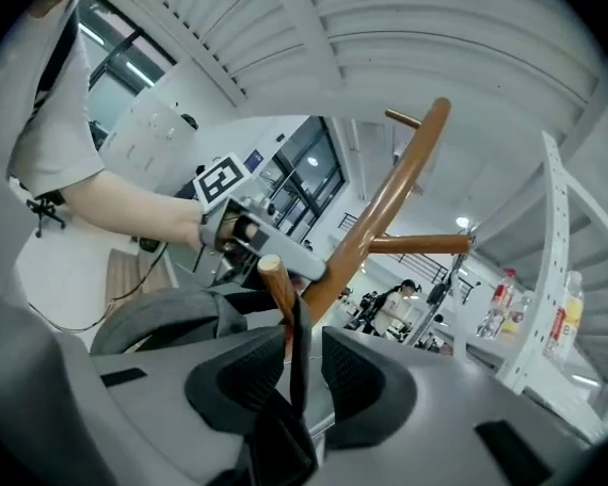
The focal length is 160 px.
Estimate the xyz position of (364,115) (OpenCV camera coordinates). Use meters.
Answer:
(0.529, -1.112, 1.141)

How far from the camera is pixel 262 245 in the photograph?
0.491ft

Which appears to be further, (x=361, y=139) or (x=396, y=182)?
(x=361, y=139)

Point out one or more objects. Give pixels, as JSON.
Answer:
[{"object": "wooden peg", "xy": [274, 284]}]

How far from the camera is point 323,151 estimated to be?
4.473 metres

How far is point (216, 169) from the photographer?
0.179 metres

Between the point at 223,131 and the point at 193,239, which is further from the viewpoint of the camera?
the point at 223,131

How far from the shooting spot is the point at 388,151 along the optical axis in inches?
154.01

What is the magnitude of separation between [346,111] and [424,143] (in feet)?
5.042

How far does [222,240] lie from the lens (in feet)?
0.557

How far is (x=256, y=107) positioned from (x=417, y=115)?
6.561ft

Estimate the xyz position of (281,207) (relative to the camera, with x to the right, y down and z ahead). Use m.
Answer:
(-0.661, -1.033, 4.540)

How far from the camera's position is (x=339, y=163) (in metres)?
5.217

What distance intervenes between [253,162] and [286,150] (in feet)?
3.939

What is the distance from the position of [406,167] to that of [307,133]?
4500 mm

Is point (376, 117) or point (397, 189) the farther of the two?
point (376, 117)

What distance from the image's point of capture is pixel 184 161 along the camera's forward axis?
1.788 metres

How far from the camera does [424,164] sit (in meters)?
0.157
